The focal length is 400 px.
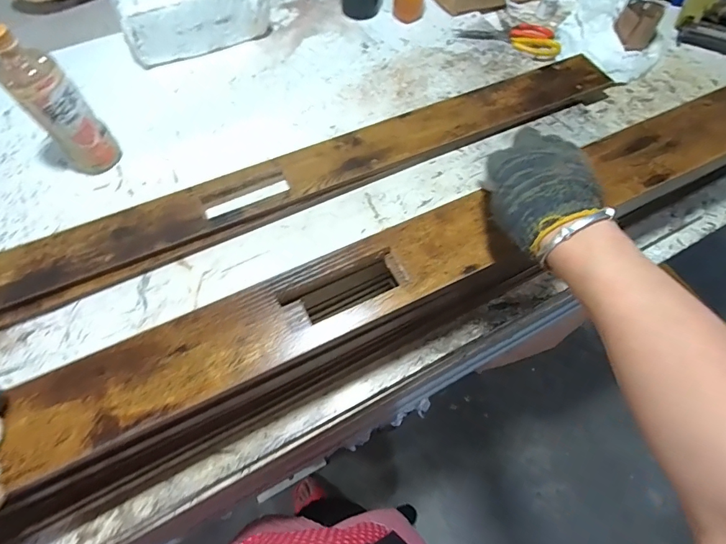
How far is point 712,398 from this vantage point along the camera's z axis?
20.6 cm

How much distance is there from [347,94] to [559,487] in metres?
1.22

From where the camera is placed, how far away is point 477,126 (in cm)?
63.5

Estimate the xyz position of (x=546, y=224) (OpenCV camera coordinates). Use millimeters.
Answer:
(137, -36, 301)

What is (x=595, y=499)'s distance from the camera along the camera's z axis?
1.10 meters

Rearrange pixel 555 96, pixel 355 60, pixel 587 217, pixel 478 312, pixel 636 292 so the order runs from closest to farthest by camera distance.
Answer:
pixel 636 292
pixel 587 217
pixel 478 312
pixel 555 96
pixel 355 60

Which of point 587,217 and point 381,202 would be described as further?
point 381,202

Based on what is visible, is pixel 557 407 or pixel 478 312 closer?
pixel 478 312

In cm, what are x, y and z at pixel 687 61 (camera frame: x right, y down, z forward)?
(63.3, -41.0, 78.5)

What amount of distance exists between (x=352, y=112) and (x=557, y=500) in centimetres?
120.7

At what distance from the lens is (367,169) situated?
0.59 m

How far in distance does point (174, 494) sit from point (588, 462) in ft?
3.83

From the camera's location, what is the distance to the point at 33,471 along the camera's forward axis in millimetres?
319

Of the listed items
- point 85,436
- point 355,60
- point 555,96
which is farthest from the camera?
point 355,60

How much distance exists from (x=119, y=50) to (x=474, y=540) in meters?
1.46

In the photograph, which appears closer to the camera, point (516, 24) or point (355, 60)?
point (355, 60)

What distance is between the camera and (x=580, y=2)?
84.5cm

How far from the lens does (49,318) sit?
51.0 centimetres

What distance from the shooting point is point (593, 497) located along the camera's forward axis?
1.10 metres

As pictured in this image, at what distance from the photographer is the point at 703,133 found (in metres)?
0.49

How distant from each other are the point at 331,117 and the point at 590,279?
52.9 centimetres

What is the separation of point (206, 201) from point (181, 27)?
1.136 ft

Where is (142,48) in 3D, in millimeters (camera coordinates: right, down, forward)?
(-380, -385, 693)
